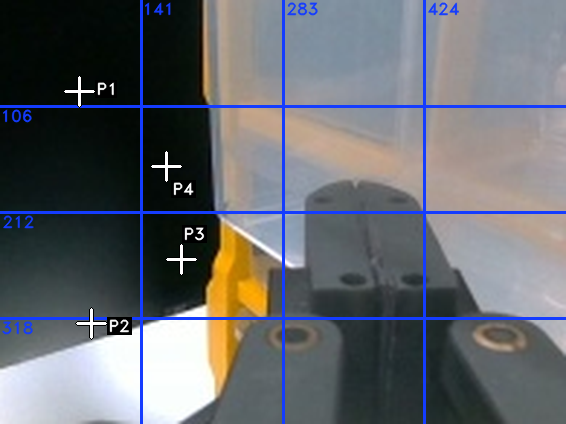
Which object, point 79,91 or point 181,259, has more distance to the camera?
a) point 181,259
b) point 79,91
a)
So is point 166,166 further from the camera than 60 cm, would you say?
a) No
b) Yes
b)
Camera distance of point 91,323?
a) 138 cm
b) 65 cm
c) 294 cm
a)
